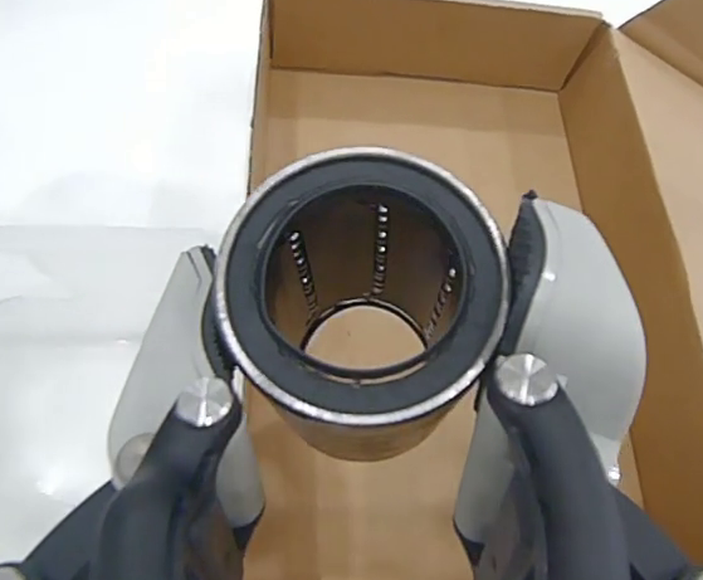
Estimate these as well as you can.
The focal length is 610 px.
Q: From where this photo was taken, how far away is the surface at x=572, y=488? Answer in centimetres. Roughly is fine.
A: Approximately 7 cm
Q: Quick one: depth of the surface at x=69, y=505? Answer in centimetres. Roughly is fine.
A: Approximately 29 cm
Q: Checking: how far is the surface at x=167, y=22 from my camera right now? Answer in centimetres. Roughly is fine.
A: Approximately 41 cm
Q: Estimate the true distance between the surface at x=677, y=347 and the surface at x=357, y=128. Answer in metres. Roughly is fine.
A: Approximately 0.23 m
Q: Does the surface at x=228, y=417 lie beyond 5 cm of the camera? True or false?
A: True
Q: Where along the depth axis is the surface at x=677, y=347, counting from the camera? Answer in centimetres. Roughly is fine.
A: Approximately 29 cm
